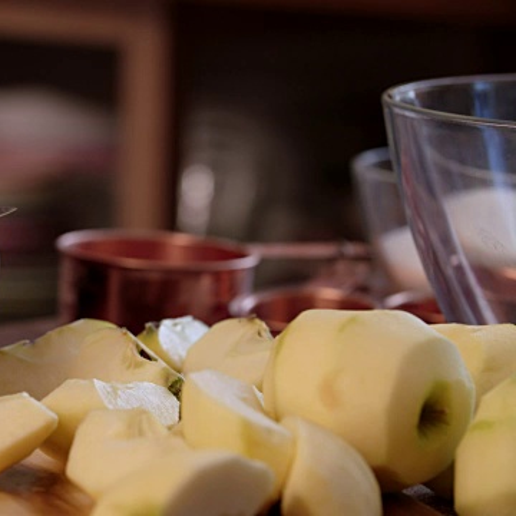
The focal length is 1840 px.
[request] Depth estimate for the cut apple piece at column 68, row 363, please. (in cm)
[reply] 64.1
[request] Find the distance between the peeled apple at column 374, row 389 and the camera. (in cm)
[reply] 53.9
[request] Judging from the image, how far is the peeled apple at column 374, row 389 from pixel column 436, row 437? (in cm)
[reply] 2.8
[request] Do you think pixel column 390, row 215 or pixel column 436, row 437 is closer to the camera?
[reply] pixel column 436, row 437
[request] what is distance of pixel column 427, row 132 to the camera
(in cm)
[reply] 67.5
